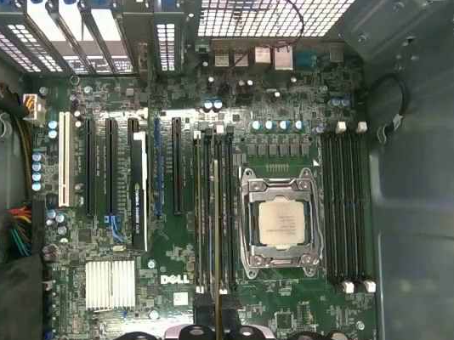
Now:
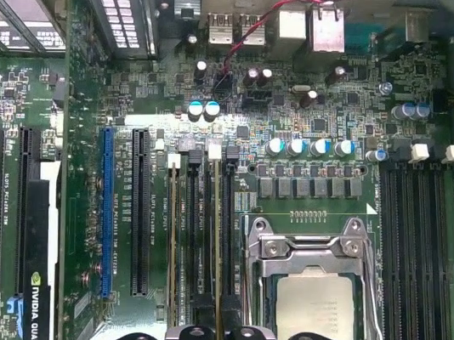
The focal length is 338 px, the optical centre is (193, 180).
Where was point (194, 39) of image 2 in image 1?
[206, 64]
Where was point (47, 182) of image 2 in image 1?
[140, 140]
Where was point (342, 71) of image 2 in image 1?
[294, 80]
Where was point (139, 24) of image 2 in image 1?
[176, 59]
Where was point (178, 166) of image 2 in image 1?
[199, 138]
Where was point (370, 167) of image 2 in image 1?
[315, 137]
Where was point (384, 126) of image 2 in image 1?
[323, 112]
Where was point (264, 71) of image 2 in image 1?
[248, 81]
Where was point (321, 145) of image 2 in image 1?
[284, 124]
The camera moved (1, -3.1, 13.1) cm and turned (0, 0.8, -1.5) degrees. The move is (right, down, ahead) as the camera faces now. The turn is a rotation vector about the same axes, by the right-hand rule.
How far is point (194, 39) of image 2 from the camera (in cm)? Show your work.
Same point in image 1: (206, 64)
Lens distortion: small
Corrected for the turn = (206, 64) rotated by (0, -0.8, 1.5) degrees = (204, 64)
Disparity in y = 64 - 39 = 25 px
Pixels from centre = 64 - 180 = -116 px
Depth = (focal length * move down - pixels from centre * move ahead) / disparity = (338 * (-3.1) - (-116) * 13.1) / 25 = (-1047.8 - (-1519.6)) / 25 = 471.8 / 25 = 18.9 cm
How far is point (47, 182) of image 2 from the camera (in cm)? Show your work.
Same point in image 1: (140, 140)
Lens distortion: small
Corrected for the turn = (140, 140) rotated by (0, -0.8, 1.5) degrees = (136, 138)
Disparity in x = 136 - 47 = 89 px
Pixels from centre = 136 - 193 = -57 px
Depth = (focal length * move right - pixels from centre * move ahead) / disparity = (338 * 1 - (-57) * 13.1) / 89 = (338 - (-746.7)) / 89 = 1084.7 / 89 = 12.2 cm
